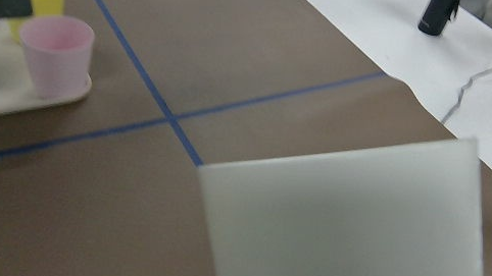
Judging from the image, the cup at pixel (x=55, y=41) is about 9.6 cm long.
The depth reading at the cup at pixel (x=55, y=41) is 57.5 cm.
